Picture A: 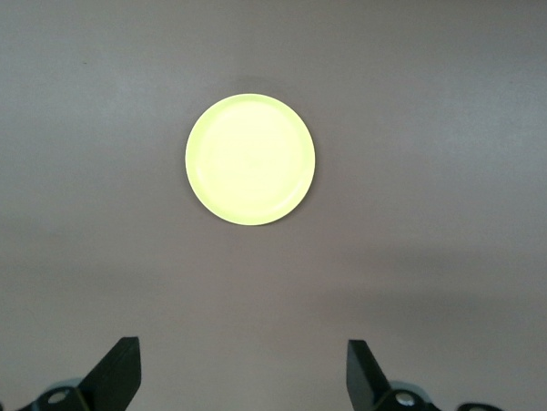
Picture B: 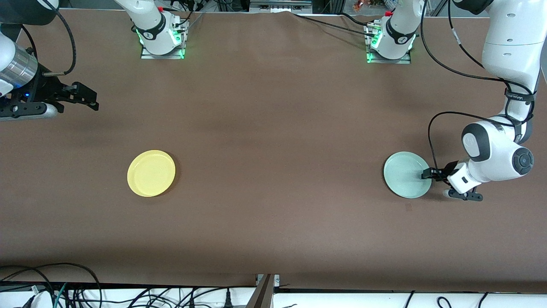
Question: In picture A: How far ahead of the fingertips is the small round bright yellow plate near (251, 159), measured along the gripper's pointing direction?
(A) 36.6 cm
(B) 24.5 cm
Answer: A

